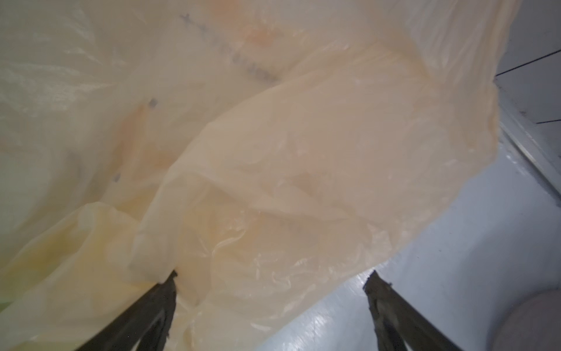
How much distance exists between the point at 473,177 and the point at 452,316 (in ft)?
0.33

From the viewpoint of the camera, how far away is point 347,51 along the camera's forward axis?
149mm

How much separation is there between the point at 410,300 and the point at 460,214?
0.235 feet

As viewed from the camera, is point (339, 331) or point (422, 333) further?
point (339, 331)

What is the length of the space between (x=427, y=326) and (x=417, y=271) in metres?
0.11

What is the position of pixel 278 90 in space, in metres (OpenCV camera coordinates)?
(0.005, -0.061, 0.152)

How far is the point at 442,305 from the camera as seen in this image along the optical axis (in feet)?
0.49

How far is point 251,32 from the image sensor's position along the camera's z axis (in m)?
0.15

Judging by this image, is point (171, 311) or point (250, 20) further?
point (250, 20)

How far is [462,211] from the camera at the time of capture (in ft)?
0.48

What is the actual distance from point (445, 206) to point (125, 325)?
20.0 cm

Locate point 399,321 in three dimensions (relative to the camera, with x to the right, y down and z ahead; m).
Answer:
(0.045, 0.048, 0.070)

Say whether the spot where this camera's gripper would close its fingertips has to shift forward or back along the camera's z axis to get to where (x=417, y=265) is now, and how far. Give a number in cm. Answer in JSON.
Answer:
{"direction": "forward", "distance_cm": 5.4}

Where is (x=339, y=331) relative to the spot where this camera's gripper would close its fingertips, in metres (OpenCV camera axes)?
(0.051, 0.062, 0.056)

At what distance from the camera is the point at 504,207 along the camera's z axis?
0.15 metres

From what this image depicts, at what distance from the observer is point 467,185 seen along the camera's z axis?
146 millimetres

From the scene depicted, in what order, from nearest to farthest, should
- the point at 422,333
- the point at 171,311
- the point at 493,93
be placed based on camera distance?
1. the point at 422,333
2. the point at 171,311
3. the point at 493,93

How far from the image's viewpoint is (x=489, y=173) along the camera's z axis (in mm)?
146

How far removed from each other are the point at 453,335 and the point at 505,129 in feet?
0.50

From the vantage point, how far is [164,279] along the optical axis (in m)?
0.14

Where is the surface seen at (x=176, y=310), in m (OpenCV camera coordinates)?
(-0.069, 0.090, 0.140)

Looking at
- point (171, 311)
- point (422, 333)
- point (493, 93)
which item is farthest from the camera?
point (493, 93)

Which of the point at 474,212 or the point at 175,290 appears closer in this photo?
the point at 175,290

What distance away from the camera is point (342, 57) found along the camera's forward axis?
15.0 centimetres

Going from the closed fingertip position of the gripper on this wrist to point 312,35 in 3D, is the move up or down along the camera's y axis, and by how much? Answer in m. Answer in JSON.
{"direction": "up", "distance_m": 0.150}

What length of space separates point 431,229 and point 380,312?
0.330ft

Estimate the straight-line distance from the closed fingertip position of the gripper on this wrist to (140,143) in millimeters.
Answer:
138
